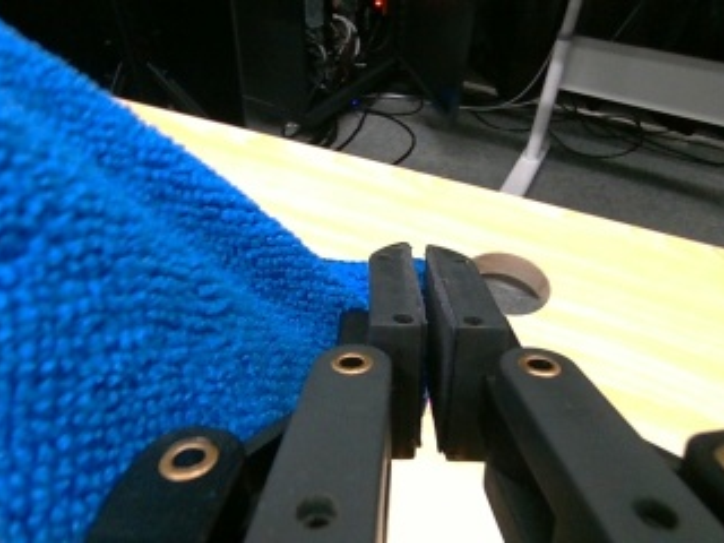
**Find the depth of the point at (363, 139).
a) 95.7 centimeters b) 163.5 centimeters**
b) 163.5 centimeters

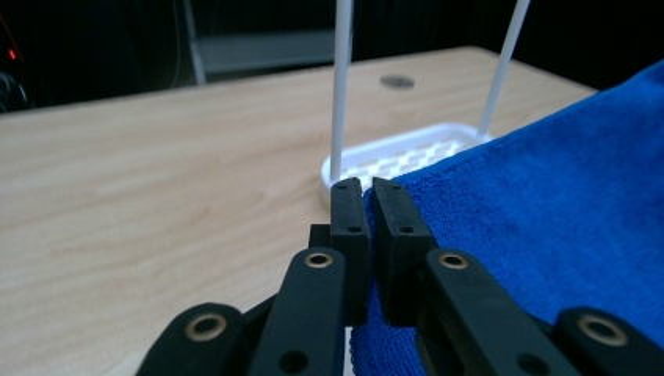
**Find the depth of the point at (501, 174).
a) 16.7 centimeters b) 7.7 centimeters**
a) 16.7 centimeters

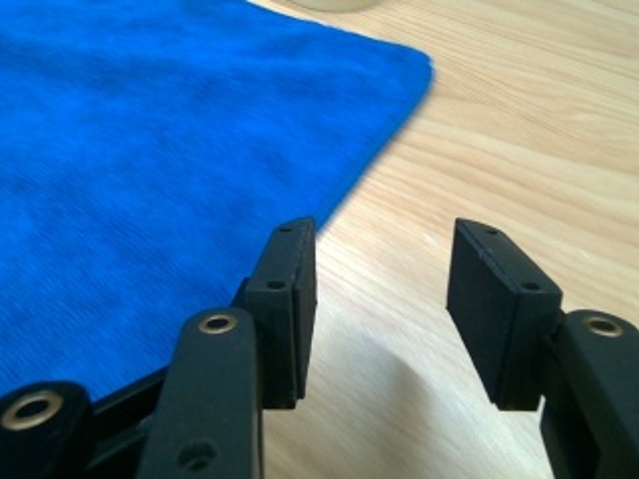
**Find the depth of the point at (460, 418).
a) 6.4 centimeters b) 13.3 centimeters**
b) 13.3 centimeters

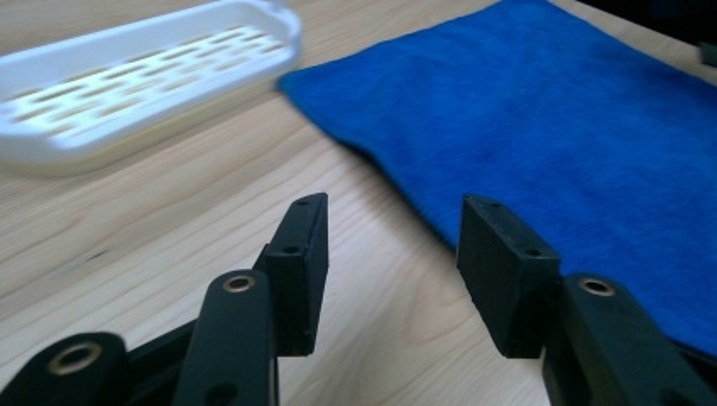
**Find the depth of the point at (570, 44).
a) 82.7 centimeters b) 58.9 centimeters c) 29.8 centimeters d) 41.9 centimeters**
c) 29.8 centimeters

